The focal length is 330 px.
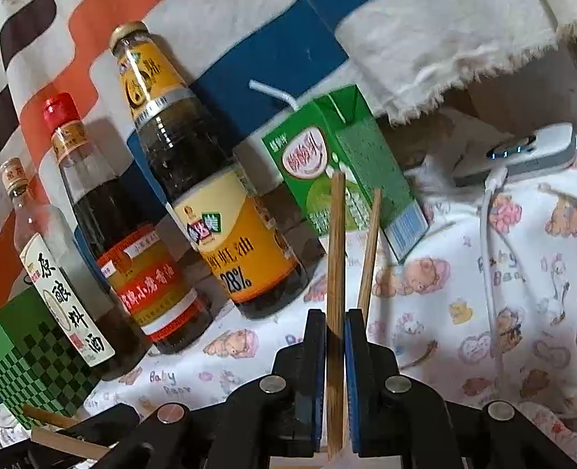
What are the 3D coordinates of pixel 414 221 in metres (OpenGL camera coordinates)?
(0.078, 0.008, -0.196)

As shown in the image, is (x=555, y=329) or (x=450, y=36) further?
(x=555, y=329)

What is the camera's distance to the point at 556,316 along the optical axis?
16.0cm

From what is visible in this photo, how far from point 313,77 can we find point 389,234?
0.130 metres

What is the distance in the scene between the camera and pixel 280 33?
21.6 centimetres

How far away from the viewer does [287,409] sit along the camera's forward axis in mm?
78

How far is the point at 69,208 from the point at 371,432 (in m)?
0.324

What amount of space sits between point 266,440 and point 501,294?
0.614 ft

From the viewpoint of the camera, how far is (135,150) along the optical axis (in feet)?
0.826

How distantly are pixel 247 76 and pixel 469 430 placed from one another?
9.74 inches

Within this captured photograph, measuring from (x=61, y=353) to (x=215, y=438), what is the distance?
33.1 centimetres

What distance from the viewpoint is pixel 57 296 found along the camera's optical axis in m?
0.267

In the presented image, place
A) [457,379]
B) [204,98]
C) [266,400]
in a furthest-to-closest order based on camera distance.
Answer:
[204,98]
[457,379]
[266,400]

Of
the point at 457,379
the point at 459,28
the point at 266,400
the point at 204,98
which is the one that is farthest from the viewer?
the point at 204,98

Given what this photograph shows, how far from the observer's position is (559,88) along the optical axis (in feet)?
0.546

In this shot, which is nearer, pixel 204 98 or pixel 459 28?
pixel 459 28

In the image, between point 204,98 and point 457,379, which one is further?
point 204,98

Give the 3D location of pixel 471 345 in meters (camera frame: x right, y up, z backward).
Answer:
(0.122, -0.077, -0.193)

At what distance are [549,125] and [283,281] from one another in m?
0.241

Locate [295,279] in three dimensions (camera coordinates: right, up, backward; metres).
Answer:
(0.005, -0.031, -0.230)

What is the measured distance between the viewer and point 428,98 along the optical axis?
0.123 meters

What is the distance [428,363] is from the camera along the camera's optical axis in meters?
0.198

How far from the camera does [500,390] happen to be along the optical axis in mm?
197
